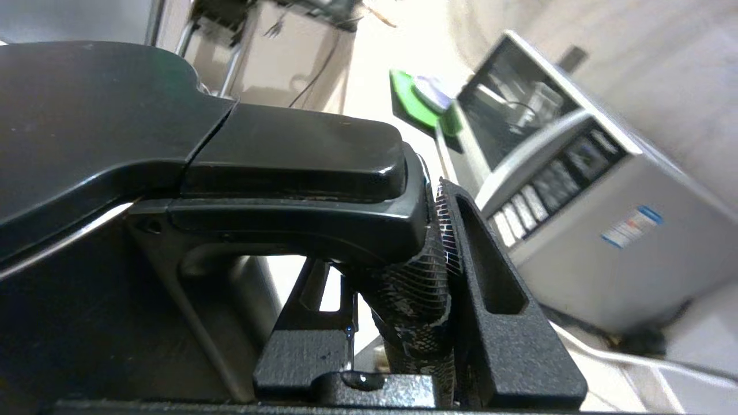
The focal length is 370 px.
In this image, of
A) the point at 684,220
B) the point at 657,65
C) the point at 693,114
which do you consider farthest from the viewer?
the point at 657,65

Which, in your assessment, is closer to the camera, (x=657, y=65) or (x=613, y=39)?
(x=657, y=65)

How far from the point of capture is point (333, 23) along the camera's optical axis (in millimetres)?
1193

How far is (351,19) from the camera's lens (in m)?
1.201

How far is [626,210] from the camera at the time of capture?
0.468 meters

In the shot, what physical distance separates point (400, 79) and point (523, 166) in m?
0.585

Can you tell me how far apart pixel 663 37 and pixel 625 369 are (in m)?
0.772

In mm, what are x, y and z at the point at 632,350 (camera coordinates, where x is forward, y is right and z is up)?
(663, 465, -249)

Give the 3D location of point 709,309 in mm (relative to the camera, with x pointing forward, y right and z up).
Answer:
(611, 556, -162)

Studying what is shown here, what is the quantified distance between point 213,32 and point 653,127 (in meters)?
1.179

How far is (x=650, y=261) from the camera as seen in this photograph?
0.547 m

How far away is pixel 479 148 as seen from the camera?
690 millimetres

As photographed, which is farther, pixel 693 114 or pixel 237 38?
pixel 237 38

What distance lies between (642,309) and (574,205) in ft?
1.079

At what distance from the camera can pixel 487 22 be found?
1412 millimetres

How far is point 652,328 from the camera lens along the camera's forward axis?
26.24 inches

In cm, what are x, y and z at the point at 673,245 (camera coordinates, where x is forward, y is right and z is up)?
(52.0, 42.3, -4.8)

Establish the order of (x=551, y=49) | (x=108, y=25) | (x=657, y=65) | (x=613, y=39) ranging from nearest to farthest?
(x=657, y=65), (x=613, y=39), (x=551, y=49), (x=108, y=25)

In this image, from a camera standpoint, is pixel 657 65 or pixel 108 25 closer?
pixel 657 65

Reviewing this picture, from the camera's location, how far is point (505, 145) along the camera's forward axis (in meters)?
0.617

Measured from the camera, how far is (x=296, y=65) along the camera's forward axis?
1399 millimetres

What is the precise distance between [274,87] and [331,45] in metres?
0.312

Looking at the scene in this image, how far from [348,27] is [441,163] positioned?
69.2cm
